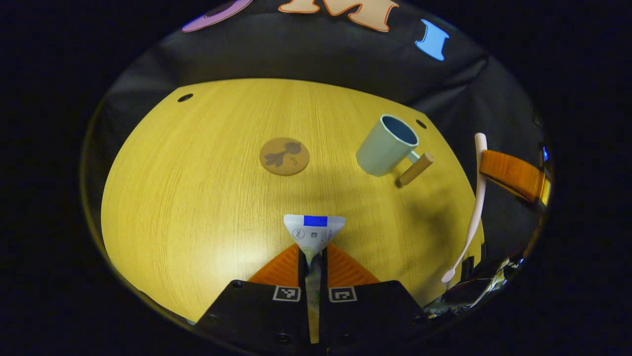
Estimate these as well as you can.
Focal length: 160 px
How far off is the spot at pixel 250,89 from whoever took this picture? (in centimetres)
About 31.9 cm

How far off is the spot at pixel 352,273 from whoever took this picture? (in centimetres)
About 8.8 cm

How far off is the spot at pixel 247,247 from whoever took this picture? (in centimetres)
About 16.2 cm

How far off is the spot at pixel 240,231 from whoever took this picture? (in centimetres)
About 17.0 cm

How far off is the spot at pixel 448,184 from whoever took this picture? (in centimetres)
About 30.4 cm

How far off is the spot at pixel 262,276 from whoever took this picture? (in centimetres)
About 8.0 cm

